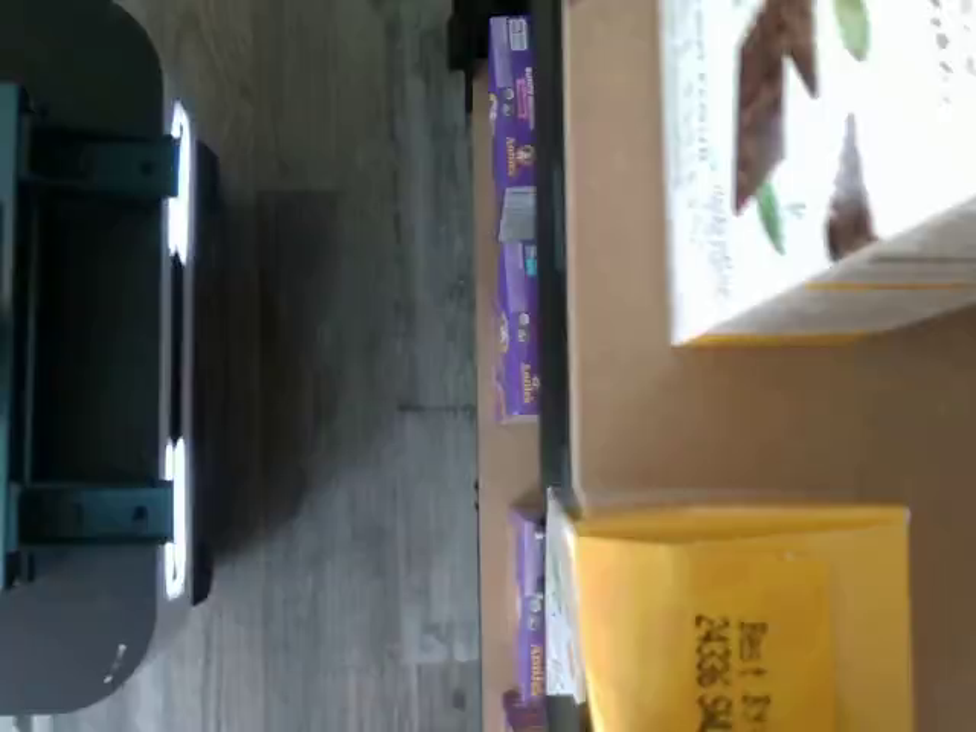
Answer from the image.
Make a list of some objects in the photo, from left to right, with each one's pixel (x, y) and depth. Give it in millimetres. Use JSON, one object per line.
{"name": "purple box", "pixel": [511, 95], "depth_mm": 733}
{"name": "purple box", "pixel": [529, 536], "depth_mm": 703}
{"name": "white box", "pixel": [821, 154], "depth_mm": 156}

